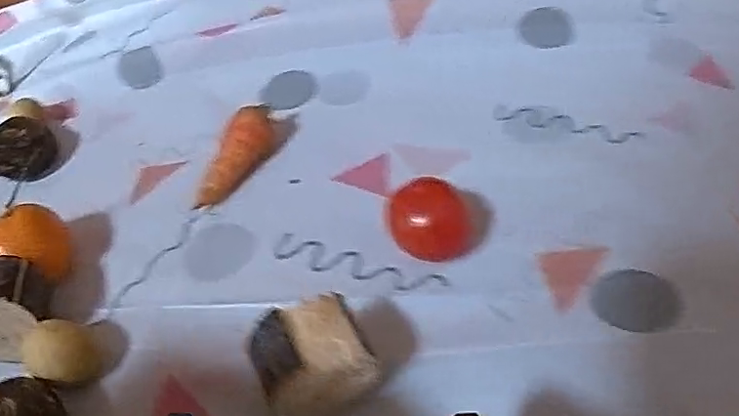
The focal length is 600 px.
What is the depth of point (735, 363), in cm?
15.3
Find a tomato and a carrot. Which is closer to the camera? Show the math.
Tomato: pixel (429, 220), depth ≈ 20.2 cm
Carrot: pixel (241, 153), depth ≈ 26.5 cm
Comparison: 20.2 < 26.5
Closer: tomato
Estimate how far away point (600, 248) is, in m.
0.197
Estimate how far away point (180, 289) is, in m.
0.229
